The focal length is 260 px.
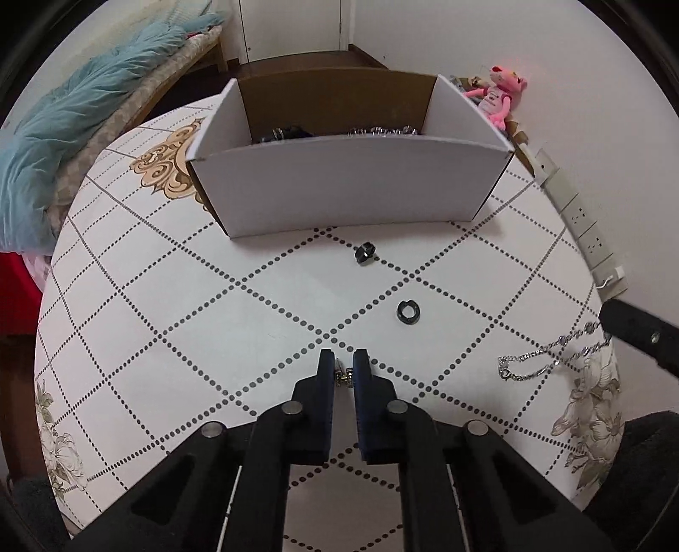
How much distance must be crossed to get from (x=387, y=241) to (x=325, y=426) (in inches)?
4.87

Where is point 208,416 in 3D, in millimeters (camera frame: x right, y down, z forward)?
(-74, 71, 119)

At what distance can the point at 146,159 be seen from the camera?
0.215 metres

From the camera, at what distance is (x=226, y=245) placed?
0.536 feet

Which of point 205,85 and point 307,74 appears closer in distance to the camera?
point 307,74

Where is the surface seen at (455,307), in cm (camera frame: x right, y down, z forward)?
(7.0, 1.1, 14.8)

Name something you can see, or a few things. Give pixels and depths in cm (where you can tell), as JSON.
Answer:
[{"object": "white dotted tablecloth", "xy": [212, 323], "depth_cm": 14.1}, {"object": "small gold earring", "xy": [344, 376], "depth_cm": 13.1}, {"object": "teal blanket", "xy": [77, 140]}, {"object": "white cardboard box", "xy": [348, 187], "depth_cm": 13.7}]

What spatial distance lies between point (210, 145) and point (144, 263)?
0.105 m

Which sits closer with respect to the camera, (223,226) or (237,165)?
(237,165)

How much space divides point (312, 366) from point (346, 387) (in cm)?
2.1

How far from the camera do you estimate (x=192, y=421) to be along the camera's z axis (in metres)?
0.116

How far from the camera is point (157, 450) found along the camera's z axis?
10.5 cm

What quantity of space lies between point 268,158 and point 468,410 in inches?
6.65

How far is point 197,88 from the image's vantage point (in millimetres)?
1257

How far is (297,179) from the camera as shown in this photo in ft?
0.414

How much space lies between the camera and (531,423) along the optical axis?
116 millimetres

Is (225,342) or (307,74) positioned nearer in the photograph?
(225,342)

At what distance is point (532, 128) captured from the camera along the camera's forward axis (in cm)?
48.6
